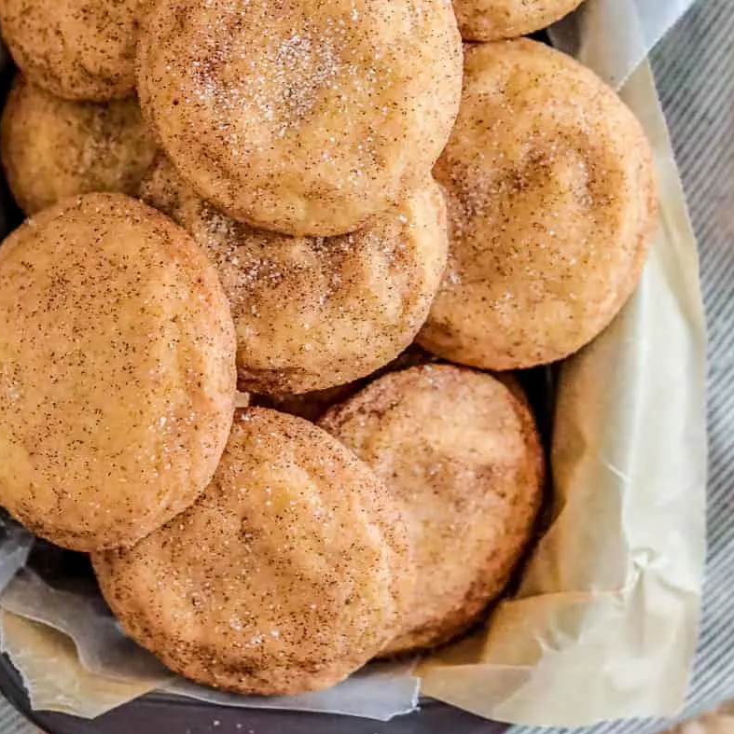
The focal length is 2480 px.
camera to the stack of cookies distance pls
Report lengths in cm. Round it. Number only.

50

Quick sanity check: the surface at (358, 25) more than 110 centimetres out from the camera?

no

what depth is the snickerdoodle cookie at pixel (94, 370) at
Report lengths in cm. Round it. Number only.

50

What is the distance between the stack of cookies at pixel (297, 164) and the snickerdoodle cookie at pixel (94, 370), measured point to point, in cm? Round it. Number only.

6

What's the camera depth reading for the surface at (491, 243), in cm? Round it. Number only.

54

